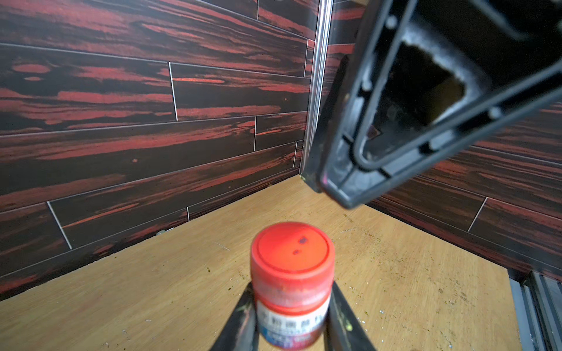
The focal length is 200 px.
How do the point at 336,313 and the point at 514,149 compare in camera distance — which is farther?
the point at 514,149

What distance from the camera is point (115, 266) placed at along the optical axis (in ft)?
1.323

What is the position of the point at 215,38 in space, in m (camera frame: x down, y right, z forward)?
(-0.293, -0.162, 0.440)

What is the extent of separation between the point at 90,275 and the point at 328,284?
52.7 centimetres

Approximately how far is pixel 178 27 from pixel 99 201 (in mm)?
356

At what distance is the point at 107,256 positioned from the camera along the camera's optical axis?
0.439 m

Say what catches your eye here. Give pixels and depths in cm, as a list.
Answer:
- red jar (291, 306): 6.5 cm
- red lid (291, 252): 7.0 cm

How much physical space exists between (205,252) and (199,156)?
22.5 cm

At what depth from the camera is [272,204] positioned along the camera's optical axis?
0.651m

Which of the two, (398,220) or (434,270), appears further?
(398,220)

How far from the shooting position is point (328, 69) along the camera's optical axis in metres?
0.711

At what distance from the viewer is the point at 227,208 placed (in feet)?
2.007

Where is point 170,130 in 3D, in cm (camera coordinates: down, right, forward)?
(-9.9, -26.2, 43.7)

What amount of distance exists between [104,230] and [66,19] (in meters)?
0.348

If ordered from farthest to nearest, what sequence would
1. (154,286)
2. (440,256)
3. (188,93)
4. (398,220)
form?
(398,220), (440,256), (188,93), (154,286)

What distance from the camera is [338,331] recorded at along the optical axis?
0.069 meters

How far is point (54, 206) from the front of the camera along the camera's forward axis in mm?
343

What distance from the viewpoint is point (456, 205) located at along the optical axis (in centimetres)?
55.6
